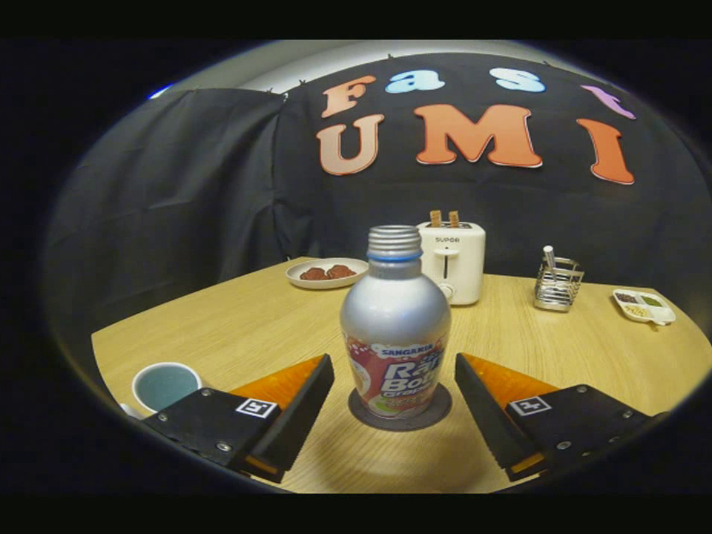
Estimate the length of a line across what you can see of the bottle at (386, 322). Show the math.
Real span ~ 6.5 cm
Endpoints: (340, 322), (450, 322)
Span in pixels = 450 - 340 = 110 px
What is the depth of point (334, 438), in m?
0.163
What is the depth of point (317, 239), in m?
1.006
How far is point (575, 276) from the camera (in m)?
0.361
